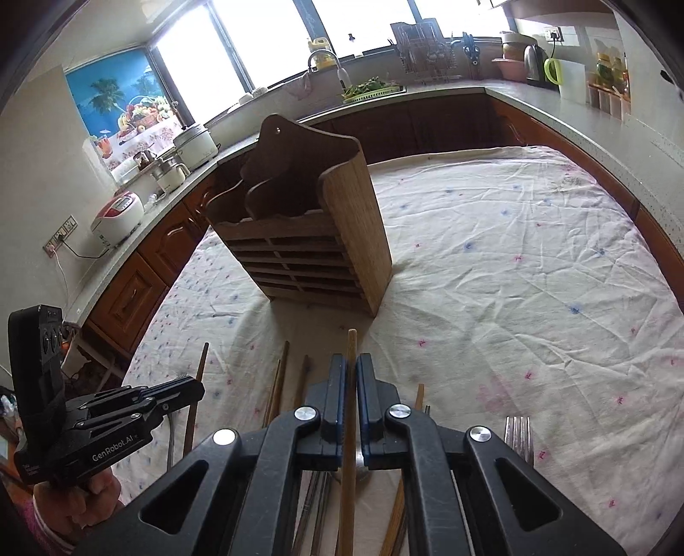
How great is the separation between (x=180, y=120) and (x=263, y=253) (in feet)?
7.967

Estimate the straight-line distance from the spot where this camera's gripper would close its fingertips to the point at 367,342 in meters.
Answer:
0.101

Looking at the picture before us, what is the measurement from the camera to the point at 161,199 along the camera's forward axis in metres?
1.211

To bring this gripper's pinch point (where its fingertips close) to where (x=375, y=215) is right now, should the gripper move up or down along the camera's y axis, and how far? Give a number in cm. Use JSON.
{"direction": "up", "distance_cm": 10.3}

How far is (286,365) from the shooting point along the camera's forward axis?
0.787ft

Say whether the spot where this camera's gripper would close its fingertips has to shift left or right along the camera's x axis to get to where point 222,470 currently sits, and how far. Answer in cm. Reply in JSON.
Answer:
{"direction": "left", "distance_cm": 3.1}

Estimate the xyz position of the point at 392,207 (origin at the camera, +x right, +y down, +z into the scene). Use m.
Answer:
(0.063, -0.123, 0.358)

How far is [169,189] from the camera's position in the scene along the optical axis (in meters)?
1.189

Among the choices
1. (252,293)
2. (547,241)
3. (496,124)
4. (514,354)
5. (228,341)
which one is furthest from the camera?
(496,124)

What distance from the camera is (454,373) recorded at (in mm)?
183

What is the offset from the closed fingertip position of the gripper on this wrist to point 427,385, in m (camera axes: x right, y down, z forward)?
(0.059, 0.033, 0.056)

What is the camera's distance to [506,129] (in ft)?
2.263

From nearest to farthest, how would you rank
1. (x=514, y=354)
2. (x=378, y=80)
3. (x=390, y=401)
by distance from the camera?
(x=390, y=401), (x=514, y=354), (x=378, y=80)

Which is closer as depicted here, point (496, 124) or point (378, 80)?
point (496, 124)

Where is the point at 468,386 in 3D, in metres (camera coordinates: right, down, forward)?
(0.090, 0.069, 0.173)

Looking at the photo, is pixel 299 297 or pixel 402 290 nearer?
pixel 402 290

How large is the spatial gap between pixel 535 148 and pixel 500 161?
0.102 metres

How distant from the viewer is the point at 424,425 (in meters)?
0.068

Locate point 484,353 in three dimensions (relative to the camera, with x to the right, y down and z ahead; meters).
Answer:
(0.107, 0.047, 0.184)

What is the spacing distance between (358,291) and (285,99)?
1788 mm

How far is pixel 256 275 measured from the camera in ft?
0.912

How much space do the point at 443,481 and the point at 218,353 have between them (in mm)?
292

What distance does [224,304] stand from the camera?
1.106 ft

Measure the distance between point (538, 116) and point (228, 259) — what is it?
2.588ft

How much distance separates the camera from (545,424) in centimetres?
12.9

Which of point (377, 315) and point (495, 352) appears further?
point (377, 315)

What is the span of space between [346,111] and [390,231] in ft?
3.202
